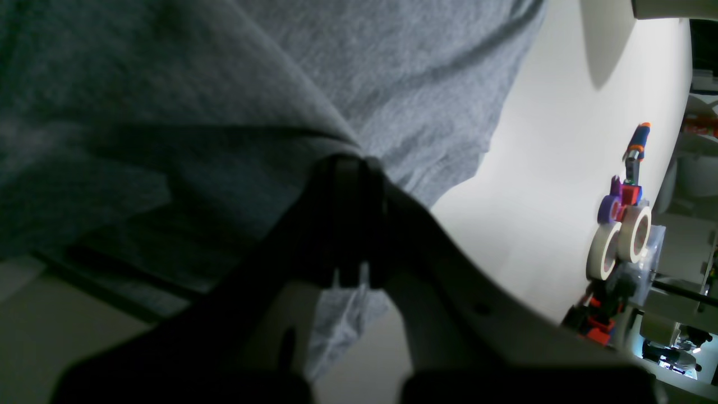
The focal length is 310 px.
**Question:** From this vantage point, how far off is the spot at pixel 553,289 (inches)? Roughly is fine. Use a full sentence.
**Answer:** The distance from the camera to the spot at pixel 553,289 comes out to 19 in.

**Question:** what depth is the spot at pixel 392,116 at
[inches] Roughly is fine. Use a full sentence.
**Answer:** In this image, the depth of the spot at pixel 392,116 is roughly 7 in.

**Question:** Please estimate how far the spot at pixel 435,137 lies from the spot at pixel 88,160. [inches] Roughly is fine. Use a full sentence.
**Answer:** The direct distance between the spot at pixel 435,137 and the spot at pixel 88,160 works out to 7 in.

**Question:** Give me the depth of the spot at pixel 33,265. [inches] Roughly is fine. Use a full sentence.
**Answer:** The spot at pixel 33,265 is at a depth of 4 in.

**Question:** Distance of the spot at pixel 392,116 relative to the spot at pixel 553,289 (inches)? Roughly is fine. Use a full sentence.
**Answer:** Measured point to point, the spot at pixel 553,289 and the spot at pixel 392,116 are 18 in apart.

